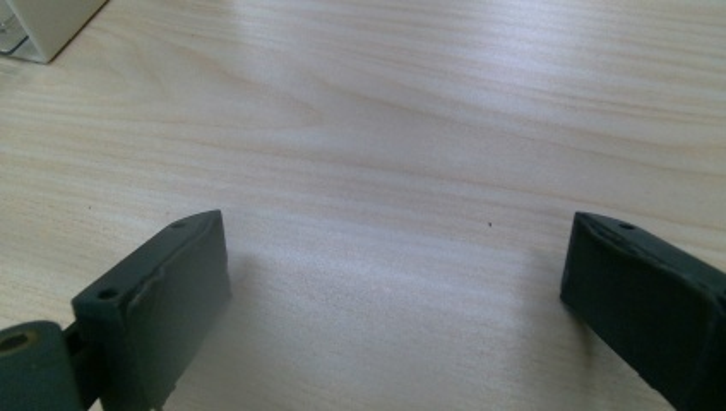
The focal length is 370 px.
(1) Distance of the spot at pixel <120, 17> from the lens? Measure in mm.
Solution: 150
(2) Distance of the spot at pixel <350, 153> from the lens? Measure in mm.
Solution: 121
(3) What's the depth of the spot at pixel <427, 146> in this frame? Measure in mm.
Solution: 122
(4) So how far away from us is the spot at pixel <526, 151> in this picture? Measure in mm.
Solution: 122
